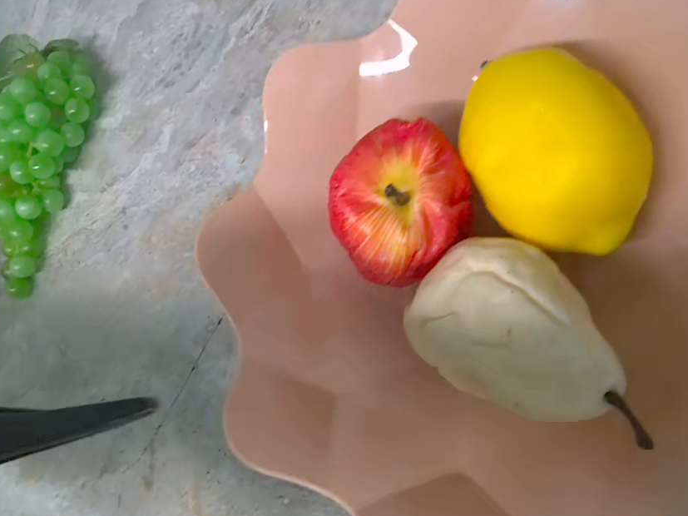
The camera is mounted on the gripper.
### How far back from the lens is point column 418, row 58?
11.3 inches

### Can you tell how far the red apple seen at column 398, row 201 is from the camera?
9.3 inches

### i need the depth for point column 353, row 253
9.7 inches

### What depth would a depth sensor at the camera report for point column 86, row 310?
16.1 inches

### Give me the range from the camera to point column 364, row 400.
10.6 inches

